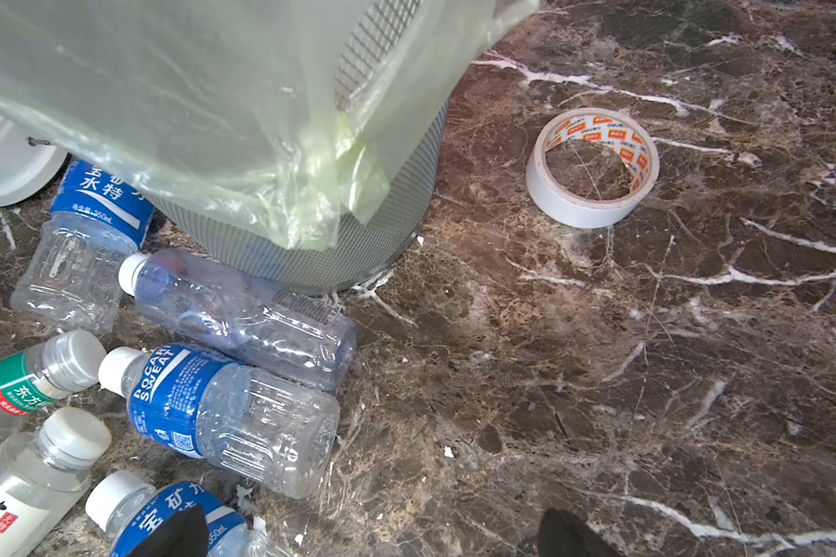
Operator: Suppose a calibration error shifted a marker from the blue-labelled bottle at 209,407 to the tape roll. In which direction is the shift, left or right? Format: JSON
Robot: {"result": "right"}
Operator: For a person facing the camera, which one is on their right, the tape roll or the blue-labelled bottle at 209,407? Format: JSON
Robot: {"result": "the blue-labelled bottle"}
